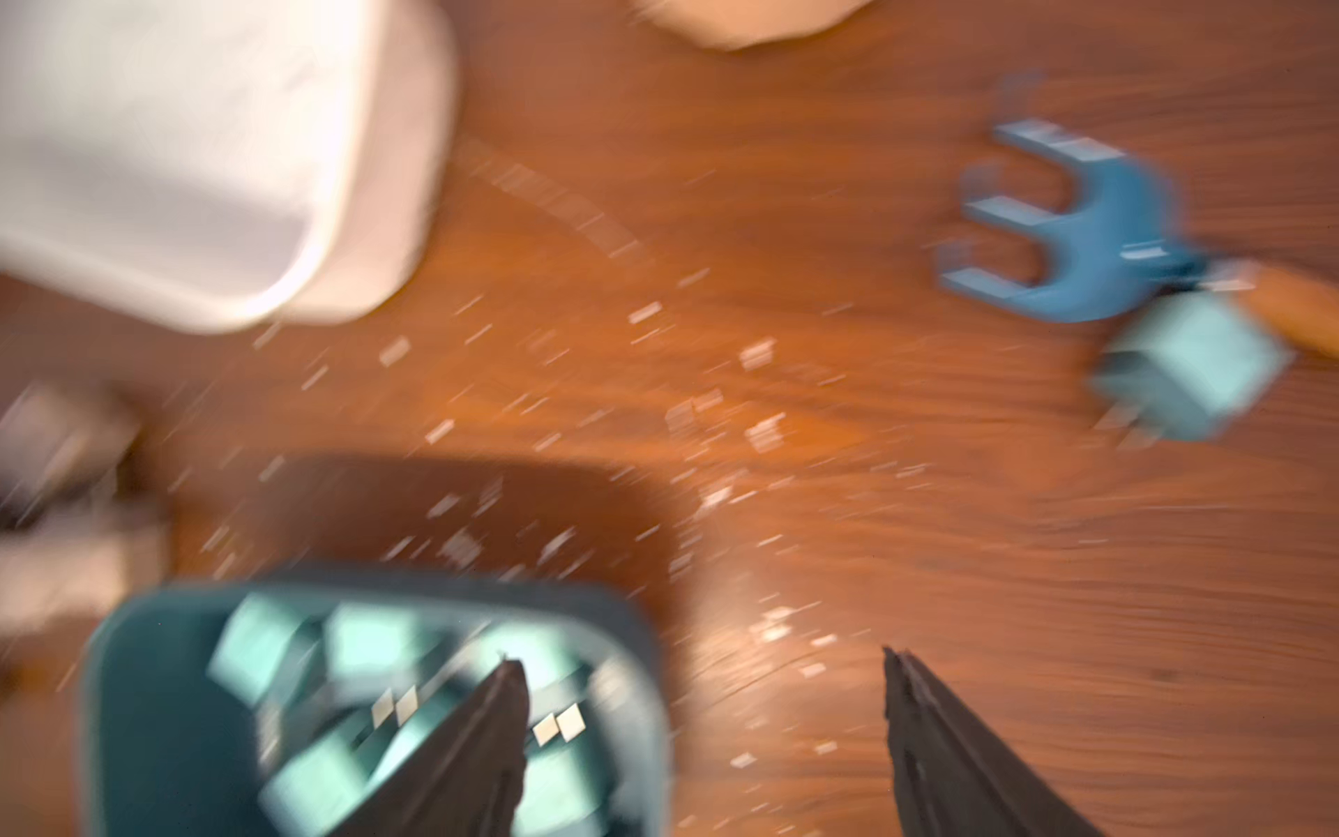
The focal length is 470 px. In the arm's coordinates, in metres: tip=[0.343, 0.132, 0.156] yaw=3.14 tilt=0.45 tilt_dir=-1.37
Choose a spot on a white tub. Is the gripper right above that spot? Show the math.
White tub: pixel (225, 137)
Spot straight below the gripper: (718, 522)
Offset right in the image ~ -0.252 m
Offset up in the image ~ 0.182 m
Image right, in the arm's axes = (cos(yaw), sin(yaw)) = (cos(3.14), sin(3.14)) = (-1.000, 0.002)
Image up, in the arm's axes = (-sin(yaw), cos(yaw)) = (-0.002, -1.000)
Move = offset right * image right + offset up * image up = -0.252 * (-1.000, 0.002) + 0.182 * (-0.002, -1.000) = (0.252, -0.183) m
Target = tip + move = (0.343, 0.132) + (0.252, -0.183) = (0.595, -0.051) m
Length of the move = sqrt(0.252**2 + (-0.183)**2) = 0.311 m
Lined up (within 0.02 m)? 0.311 >= 0.02, so no
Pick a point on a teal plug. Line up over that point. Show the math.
Teal plug: pixel (1188, 370)
Spot straight below the gripper: (718, 522)
Offset right in the image ~ 0.187 m
Offset up in the image ~ 0.068 m
Image right, in the arm's axes = (cos(yaw), sin(yaw)) = (cos(3.14), sin(3.14)) = (-1.000, 0.002)
Image up, in the arm's axes = (-sin(yaw), cos(yaw)) = (-0.002, -1.000)
Move = offset right * image right + offset up * image up = 0.187 * (-1.000, 0.002) + 0.068 * (-0.002, -1.000) = (-0.187, -0.068) m
Target = tip + move = (0.343, 0.132) + (-0.187, -0.068) = (0.156, 0.064) m
Length of the move = sqrt((-0.187)**2 + (-0.068)**2) = 0.199 m
Lined up before the move (within 0.02 m)? 0.199 >= 0.02, so no
